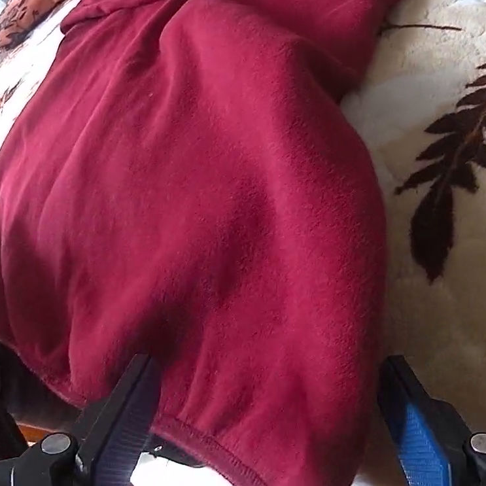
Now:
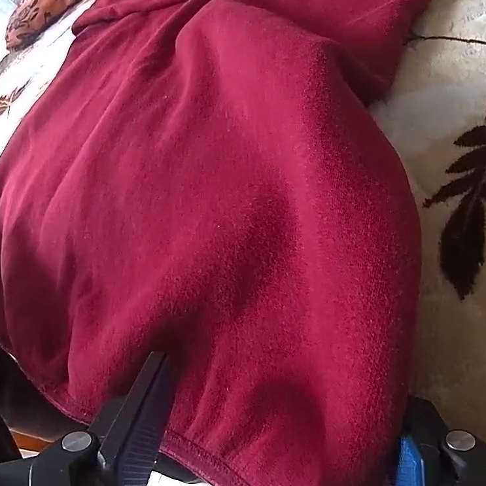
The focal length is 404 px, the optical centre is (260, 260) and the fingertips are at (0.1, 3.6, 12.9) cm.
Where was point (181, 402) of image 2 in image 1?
[174, 386]
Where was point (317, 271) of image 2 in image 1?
[293, 260]
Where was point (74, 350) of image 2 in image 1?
[73, 342]
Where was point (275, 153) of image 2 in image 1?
[252, 149]
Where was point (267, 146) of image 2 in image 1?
[245, 143]
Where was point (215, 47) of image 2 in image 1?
[196, 45]
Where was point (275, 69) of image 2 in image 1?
[248, 69]
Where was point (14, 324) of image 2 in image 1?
[16, 320]
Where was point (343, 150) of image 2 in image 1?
[310, 147]
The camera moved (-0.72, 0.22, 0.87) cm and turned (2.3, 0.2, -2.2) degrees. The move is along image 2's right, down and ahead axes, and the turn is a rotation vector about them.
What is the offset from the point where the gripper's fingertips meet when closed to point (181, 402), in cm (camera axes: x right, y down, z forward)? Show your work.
Same point in image 1: (174, 386)
Lens distortion: small
Without the rotation = (174, 386) rotated by (-2.3, -0.2, 2.2) degrees = (166, 401)
Shift in x = 166 - 181 = -15 px
Pixels from centre = 166 - 260 = -94 px
Depth = (focal length * move right - pixels from centre * move ahead) / shift = (404 * (-0.72) - (-94) * 0.87) / (-15) = (-290.88 - (-81.78)) / (-15) = -209.1 / (-15) = 13.9 cm
Right of the camera: about -2.9 cm
Down from the camera: about 5.2 cm
Offset = (right, down, depth) - fingertips = (-2.9, 5.2, 13.9) - (0.1, 3.6, 12.9) = (-3.0, 1.6, 1.0) cm
Between the fingers? maybe
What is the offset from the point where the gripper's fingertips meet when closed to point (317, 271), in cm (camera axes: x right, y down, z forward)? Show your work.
Same point in image 1: (293, 260)
Lens distortion: small
Without the rotation = (293, 260) rotated by (-2.3, -0.2, 2.2) degrees = (291, 277)
Shift in x = 291 - 317 = -26 px
Pixels from centre = 291 - 260 = 31 px
Depth = (focal length * move right - pixels from centre * move ahead) / shift = (404 * (-0.72) - 31 * 0.87) / (-26) = (-290.88 - 26.97) / (-26) = -317.85 / (-26) = 12.2 cm
Right of the camera = (x - centre x) * depth / focal length = (317 - 260) * 12.2 / 404 = 1.7 cm
Down from the camera = (y - centre y) * depth / focal length = (271 - 260) * 12.2 / 404 = 0.3 cm
Offset = (right, down, depth) - fingertips = (1.7, 0.3, 12.2) - (0.1, 3.6, 12.9) = (1.6, -3.3, -0.7) cm
Between the fingers? no
